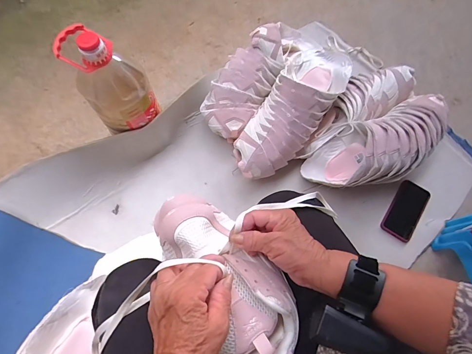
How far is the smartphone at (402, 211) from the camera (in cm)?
80.7
